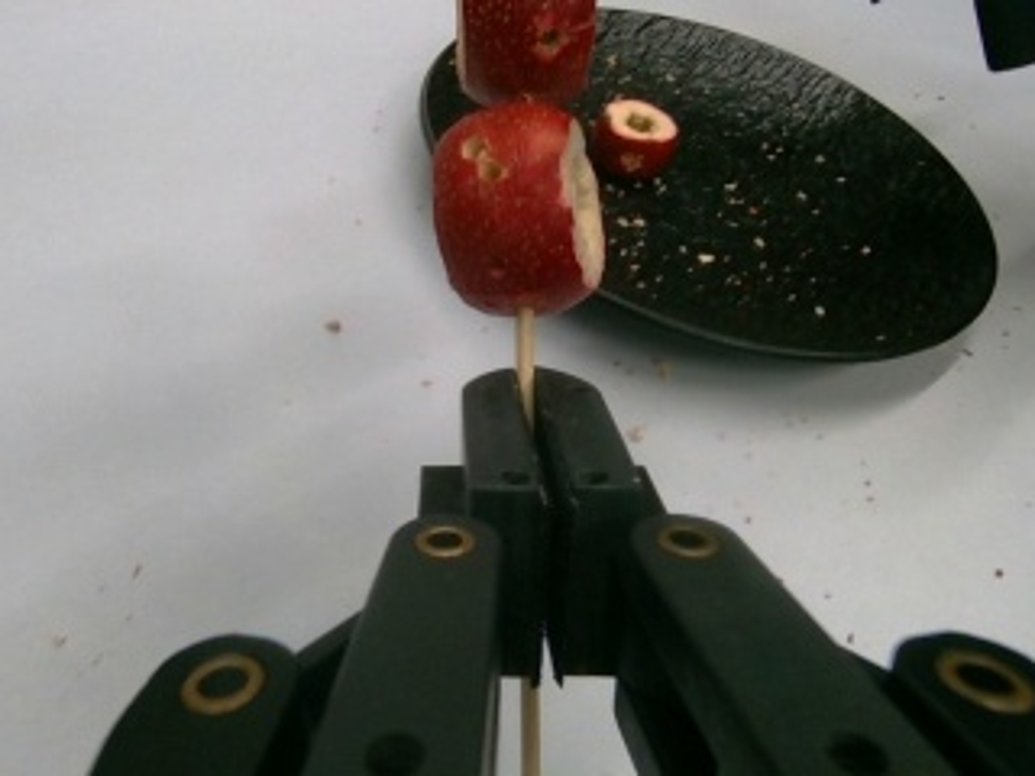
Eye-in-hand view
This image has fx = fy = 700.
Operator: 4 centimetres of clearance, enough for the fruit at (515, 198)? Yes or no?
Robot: yes
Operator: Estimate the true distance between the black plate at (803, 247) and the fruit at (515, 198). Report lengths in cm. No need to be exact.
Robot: 20 centimetres
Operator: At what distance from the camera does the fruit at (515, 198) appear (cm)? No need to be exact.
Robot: 9 centimetres
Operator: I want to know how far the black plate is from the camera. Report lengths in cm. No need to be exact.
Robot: 24 centimetres
